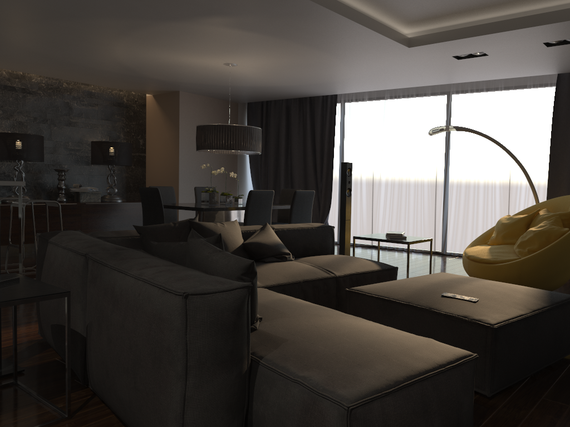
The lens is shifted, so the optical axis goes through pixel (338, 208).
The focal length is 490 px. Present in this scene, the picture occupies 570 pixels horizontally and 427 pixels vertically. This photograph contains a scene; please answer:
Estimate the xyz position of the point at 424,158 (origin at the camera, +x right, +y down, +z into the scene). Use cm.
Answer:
(133, -78, 759)

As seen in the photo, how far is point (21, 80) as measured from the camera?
699 cm

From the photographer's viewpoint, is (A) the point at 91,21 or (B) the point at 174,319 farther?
(A) the point at 91,21

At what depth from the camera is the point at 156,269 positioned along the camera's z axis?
1981 mm

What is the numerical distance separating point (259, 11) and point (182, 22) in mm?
834

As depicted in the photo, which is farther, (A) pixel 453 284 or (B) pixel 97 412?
(A) pixel 453 284

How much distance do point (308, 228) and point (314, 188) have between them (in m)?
4.21

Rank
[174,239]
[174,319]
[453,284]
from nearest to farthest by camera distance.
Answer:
[174,319], [453,284], [174,239]

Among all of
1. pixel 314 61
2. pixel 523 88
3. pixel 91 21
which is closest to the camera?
pixel 91 21

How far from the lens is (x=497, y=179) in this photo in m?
7.05

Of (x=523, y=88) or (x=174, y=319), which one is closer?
(x=174, y=319)

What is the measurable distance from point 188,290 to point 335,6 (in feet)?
10.6

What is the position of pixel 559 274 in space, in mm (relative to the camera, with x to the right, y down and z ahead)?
(1963, 590, 4354)

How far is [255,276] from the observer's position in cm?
206

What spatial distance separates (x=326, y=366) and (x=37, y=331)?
257 centimetres

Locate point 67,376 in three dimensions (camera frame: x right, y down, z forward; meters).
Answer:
(-1.17, 0.72, 2.11)

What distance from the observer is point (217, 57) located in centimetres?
575

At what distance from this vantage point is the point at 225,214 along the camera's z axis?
19.8 feet

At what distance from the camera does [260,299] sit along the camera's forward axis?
259 cm

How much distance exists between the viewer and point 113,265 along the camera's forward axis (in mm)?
2164

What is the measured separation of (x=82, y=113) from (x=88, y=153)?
618mm

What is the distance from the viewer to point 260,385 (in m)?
1.79

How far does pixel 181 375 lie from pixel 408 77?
18.4 feet
